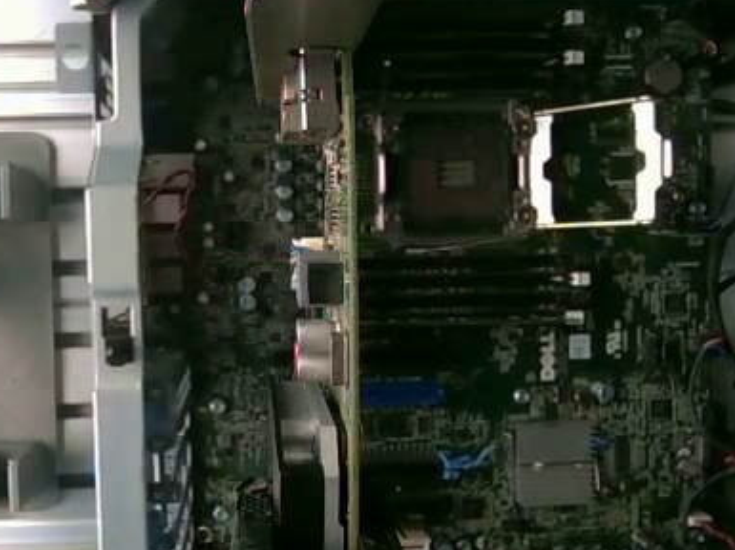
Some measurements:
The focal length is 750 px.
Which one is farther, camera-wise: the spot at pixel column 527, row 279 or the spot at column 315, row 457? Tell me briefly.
Probably the spot at pixel column 527, row 279.
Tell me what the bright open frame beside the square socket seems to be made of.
It seems to be made of shiny metal.
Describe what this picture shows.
The photo shows the inside of a computer, with a dark Dell circuit board, a square socket with its metal frame swung open, a vertical board seen edge-on, and a grey metal chassis at the left.
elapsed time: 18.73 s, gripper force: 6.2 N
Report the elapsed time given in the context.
The elapsed time is 18.73 s.
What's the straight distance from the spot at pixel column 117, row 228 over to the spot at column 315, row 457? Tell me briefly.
About 0.138 meters apart.
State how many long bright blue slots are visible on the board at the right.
One blue slot
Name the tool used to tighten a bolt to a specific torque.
A torque wrench
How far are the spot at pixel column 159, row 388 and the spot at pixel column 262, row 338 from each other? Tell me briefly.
About 0.116 meters apart.
